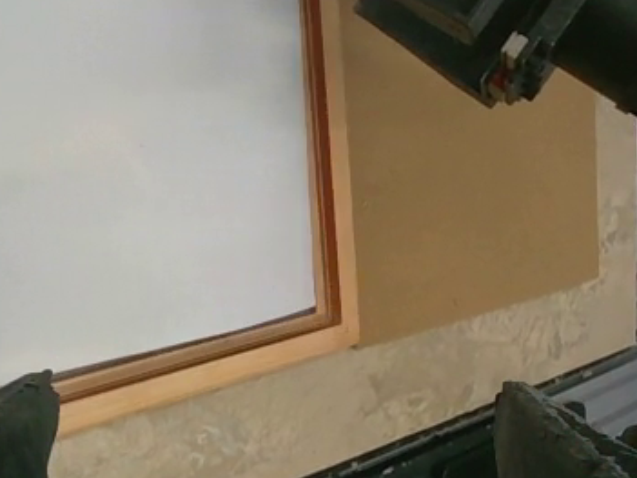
Q: please estimate depth for the spot at [483, 322]
[A] 0.570 meters
[B] 0.292 meters
A: A
Q: Give the depth of the spot at [505, 377] relative to the camera.
[A] 0.595 meters
[B] 0.836 meters
A: A
Q: Check whether the spot at [35, 26] lies at a greater depth than the spot at [205, 102].
[A] Yes
[B] No
A: B
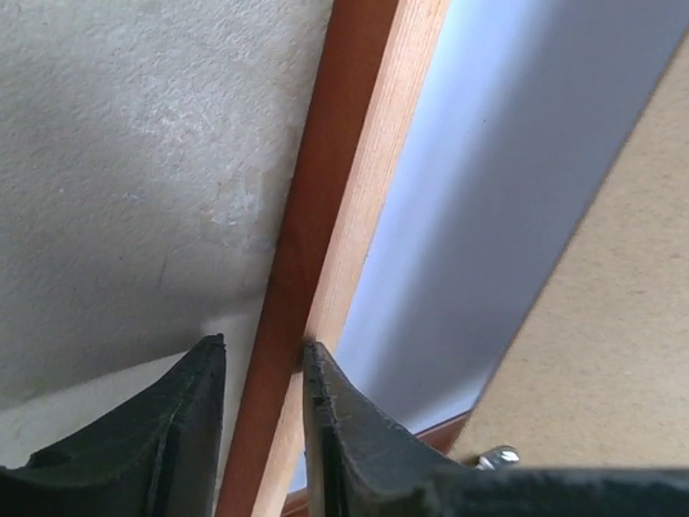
Q: please estimate depth for the spot at [223, 218]
[A] 0.029 meters
[B] 0.062 meters
[C] 0.014 meters
[D] 0.131 meters
A: D
Q: Give the depth of the spot at [638, 175] relative to the camera.
[A] 0.119 meters
[B] 0.262 meters
[C] 0.080 meters
[D] 0.177 meters
A: A
Q: Check whether the spot at [393, 408] lies at a greater depth than the spot at [130, 174].
[A] Yes
[B] No
A: A
